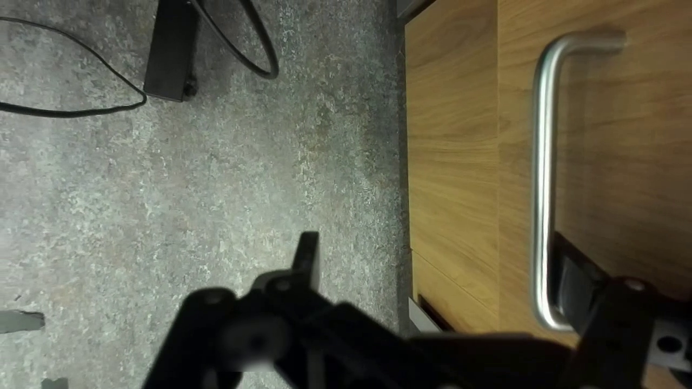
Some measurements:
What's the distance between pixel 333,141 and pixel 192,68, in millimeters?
328 millimeters
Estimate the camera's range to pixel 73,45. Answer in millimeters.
770 millimeters
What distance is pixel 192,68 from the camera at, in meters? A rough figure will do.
0.81 meters
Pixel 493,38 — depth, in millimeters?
496 millimeters
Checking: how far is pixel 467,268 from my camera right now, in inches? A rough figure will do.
24 inches
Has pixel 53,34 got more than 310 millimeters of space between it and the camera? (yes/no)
yes
